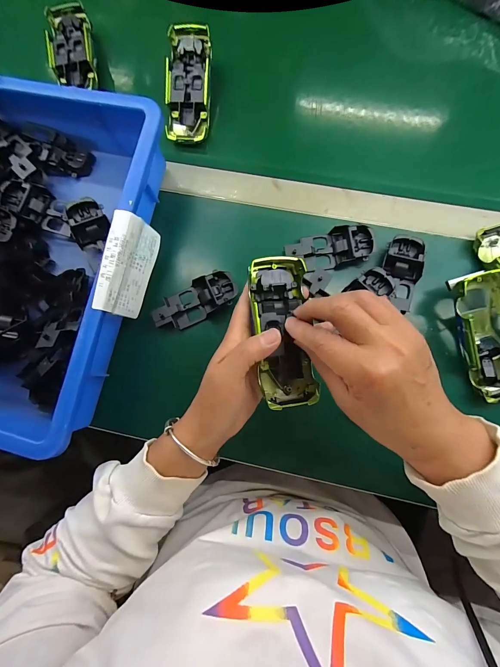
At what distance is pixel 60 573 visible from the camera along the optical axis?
0.250 m

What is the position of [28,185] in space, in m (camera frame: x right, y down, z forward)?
(-0.258, -0.172, 0.346)

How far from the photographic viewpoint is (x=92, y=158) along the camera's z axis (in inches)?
15.04

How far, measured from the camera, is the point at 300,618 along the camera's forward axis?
7.43 inches

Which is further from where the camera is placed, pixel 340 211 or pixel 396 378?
pixel 340 211

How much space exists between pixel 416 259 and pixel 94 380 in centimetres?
37.0

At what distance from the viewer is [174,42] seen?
0.378 metres

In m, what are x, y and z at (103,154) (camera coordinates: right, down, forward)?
(-0.191, -0.232, 0.386)

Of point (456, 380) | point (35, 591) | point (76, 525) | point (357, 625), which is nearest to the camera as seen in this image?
point (357, 625)

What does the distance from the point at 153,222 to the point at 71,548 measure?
355 mm

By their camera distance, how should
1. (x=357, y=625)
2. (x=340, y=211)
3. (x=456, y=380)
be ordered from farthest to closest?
(x=340, y=211) > (x=456, y=380) > (x=357, y=625)

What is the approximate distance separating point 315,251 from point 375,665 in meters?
0.335

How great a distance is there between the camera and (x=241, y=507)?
0.324 metres

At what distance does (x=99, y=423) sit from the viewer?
0.341 meters

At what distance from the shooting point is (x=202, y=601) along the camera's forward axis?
193 millimetres

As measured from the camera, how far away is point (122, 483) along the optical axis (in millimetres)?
273

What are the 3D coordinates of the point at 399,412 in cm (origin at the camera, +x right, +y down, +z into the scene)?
(9.7, 5.1, 19.3)

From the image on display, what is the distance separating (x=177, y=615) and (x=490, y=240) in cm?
45.8

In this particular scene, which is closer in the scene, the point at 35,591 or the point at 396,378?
the point at 396,378

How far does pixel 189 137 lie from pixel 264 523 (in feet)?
1.500

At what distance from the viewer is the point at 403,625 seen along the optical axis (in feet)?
0.619

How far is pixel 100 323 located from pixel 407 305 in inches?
12.87

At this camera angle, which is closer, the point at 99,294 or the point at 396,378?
the point at 396,378
